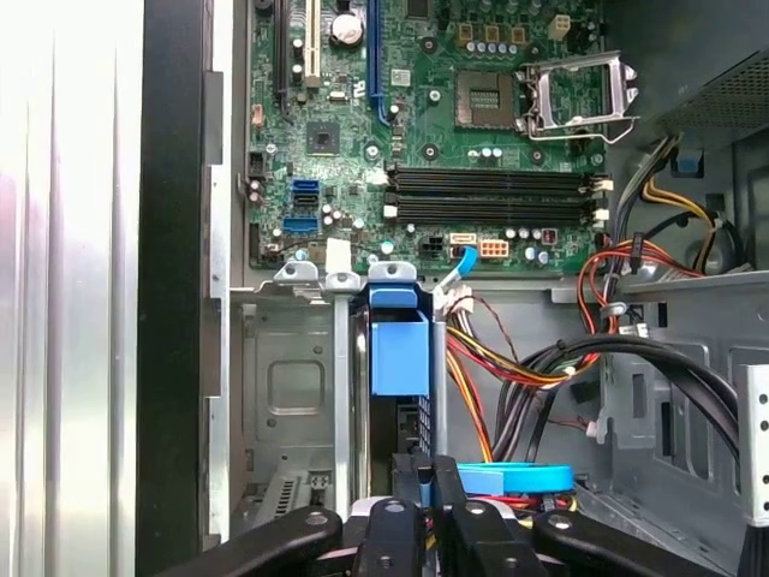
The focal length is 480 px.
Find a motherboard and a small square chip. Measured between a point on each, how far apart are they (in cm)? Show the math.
Motherboard: pixel (391, 147), depth ≈ 31.9 cm
Small square chip: pixel (321, 132), depth ≈ 31.4 cm
Gap in the image plane ≈ 4.7 cm
Depth gap = 31.9 - 31.4 = 0.5 cm
Total distance = √(gap in the image plane² + depth gap²) = √(4.7² + 0.5²) = 4.7 cm
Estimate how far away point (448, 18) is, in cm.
32.4
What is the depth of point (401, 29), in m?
0.325
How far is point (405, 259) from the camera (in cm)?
31.6
